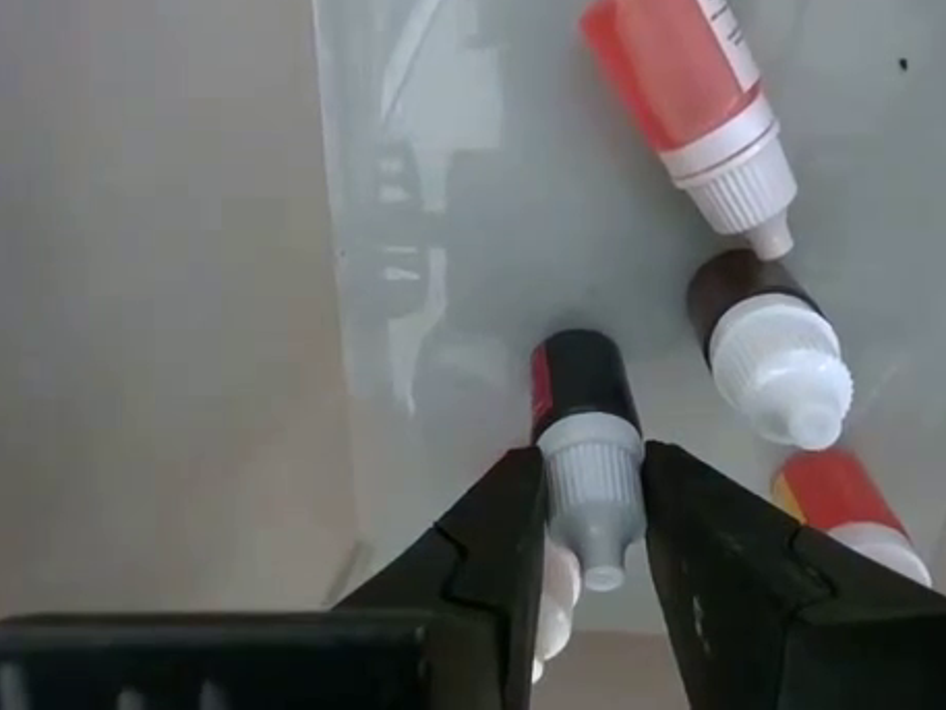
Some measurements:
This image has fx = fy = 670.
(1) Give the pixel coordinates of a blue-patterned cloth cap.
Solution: This photo doesn't show any blue-patterned cloth cap.
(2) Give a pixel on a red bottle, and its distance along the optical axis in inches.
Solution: 686,73, 4 inches
